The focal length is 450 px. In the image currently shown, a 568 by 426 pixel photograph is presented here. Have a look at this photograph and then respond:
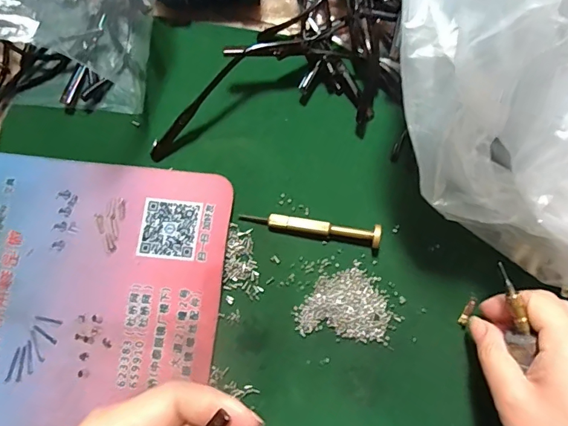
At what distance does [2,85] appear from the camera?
31.3 centimetres

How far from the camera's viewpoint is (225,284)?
0.30m

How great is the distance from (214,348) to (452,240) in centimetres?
17.1

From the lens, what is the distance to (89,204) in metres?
0.31

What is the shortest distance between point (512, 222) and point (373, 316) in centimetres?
10.6

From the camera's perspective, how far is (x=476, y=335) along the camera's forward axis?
0.27m

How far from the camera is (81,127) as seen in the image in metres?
0.32

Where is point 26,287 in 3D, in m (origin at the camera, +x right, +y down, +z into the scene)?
(-0.167, 0.048, 0.304)

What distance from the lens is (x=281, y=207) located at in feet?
1.01

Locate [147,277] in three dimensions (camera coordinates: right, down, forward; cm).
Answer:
(-8.8, 4.1, 29.9)

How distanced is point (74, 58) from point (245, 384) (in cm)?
25.1

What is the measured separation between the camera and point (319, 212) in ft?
1.01

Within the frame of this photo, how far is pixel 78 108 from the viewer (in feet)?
1.04

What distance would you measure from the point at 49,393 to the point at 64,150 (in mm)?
156

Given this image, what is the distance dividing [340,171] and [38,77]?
0.732ft

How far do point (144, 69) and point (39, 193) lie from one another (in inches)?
4.34

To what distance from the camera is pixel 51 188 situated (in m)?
0.31

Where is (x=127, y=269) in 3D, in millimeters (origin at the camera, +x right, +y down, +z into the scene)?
(-101, 36, 300)
